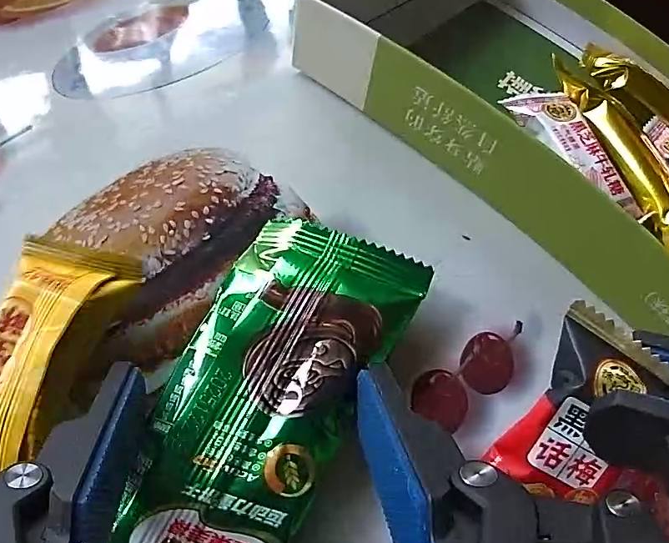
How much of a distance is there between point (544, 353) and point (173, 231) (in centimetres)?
12.3

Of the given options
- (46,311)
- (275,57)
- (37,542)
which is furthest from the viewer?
(275,57)

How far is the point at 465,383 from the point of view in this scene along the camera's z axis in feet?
0.468

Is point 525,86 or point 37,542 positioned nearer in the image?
point 37,542

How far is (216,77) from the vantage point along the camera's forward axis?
192 mm

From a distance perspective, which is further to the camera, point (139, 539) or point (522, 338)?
point (522, 338)

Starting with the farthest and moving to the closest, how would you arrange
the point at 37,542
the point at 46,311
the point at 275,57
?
1. the point at 275,57
2. the point at 46,311
3. the point at 37,542

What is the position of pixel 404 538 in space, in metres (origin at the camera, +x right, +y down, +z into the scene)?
(0.014, 0.046, 0.081)

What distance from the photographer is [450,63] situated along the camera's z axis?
21.4 centimetres

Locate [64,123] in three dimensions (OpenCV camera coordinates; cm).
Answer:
(-10.1, -5.6, 16.9)

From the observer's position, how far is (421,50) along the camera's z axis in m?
0.215

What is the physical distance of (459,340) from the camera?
0.149 metres

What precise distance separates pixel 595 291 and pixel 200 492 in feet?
0.469

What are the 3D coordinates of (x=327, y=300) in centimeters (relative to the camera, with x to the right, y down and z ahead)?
(-0.2, 0.7, 12.8)

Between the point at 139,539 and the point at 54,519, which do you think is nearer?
the point at 54,519

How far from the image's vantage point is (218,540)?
3.72 inches

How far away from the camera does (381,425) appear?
0.099 m

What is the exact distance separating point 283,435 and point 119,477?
0.121 ft

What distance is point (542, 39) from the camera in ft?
0.789

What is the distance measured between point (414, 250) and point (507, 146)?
4.5 cm

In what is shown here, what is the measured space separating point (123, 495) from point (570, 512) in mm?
89

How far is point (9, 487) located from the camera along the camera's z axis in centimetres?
6.6

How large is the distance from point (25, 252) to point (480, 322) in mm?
134
